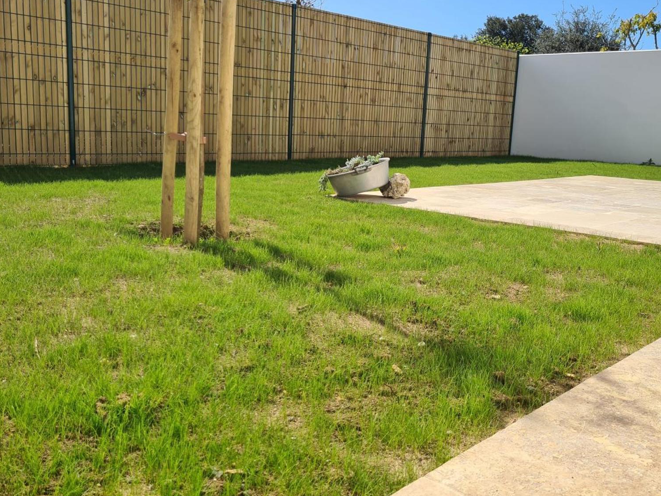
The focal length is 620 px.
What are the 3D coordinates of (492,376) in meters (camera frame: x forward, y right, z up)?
(2.08, 0.54, -0.43)

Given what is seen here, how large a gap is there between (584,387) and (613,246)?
8.18ft

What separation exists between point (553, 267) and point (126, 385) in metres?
2.62

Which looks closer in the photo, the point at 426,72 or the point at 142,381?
the point at 142,381

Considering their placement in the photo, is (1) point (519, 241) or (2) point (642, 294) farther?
(1) point (519, 241)

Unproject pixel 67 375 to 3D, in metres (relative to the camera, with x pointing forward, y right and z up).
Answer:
(1.87, -0.79, -0.38)

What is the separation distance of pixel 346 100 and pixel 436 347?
27.1 ft

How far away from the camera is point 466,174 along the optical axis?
30.5 ft

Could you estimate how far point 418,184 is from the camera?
7.65 meters

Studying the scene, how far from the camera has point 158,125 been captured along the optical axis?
7670 mm

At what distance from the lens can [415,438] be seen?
1.68 meters

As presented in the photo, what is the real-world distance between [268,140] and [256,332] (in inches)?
278

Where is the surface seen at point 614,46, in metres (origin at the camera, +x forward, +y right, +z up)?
(28.27, 13.01, 9.24)

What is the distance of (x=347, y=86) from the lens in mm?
10033

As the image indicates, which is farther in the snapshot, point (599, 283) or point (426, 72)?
point (426, 72)

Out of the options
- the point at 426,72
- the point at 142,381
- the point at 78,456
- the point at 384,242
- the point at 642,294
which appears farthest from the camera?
the point at 426,72

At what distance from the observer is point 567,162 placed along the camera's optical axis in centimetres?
1349

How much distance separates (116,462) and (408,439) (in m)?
0.75

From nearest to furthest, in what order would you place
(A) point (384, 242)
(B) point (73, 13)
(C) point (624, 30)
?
(A) point (384, 242)
(B) point (73, 13)
(C) point (624, 30)

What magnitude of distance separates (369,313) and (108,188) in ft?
11.9

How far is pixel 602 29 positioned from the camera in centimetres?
2770

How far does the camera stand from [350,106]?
400 inches

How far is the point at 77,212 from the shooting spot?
171 inches
